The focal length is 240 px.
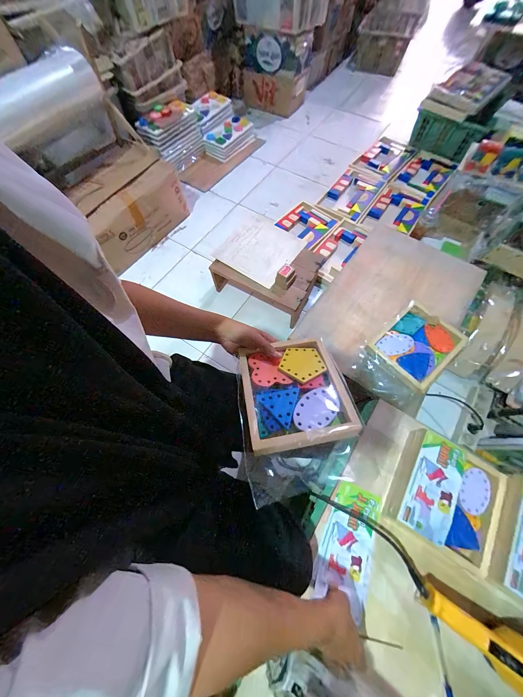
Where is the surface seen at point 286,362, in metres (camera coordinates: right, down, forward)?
(0.044, 0.025, 0.415)

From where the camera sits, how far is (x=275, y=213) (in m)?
1.346

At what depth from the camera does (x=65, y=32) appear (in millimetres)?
836

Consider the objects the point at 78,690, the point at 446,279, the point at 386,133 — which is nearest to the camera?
the point at 78,690

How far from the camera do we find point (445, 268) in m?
0.780

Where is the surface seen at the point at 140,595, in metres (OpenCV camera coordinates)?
(-0.105, 0.216, 0.206)

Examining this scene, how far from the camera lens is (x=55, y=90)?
944 mm

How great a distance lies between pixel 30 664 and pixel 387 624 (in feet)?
1.775

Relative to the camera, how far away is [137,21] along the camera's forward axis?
1062 mm

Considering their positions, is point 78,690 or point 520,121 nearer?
point 78,690

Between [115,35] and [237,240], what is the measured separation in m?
1.096

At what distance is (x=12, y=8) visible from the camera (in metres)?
0.810

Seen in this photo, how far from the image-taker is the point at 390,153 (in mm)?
1444

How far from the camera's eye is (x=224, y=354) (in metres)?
0.949

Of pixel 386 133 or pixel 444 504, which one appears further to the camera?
pixel 386 133

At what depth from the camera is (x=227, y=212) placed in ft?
4.426

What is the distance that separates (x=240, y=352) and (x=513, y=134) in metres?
1.527

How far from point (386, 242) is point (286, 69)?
143.2 cm

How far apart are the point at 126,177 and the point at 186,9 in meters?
0.869

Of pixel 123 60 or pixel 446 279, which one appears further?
pixel 123 60

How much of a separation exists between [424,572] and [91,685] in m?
0.555

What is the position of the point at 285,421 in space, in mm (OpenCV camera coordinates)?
(35, 107, 345)

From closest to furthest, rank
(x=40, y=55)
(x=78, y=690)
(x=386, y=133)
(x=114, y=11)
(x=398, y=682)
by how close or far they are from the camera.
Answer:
(x=78, y=690) < (x=398, y=682) < (x=40, y=55) < (x=114, y=11) < (x=386, y=133)
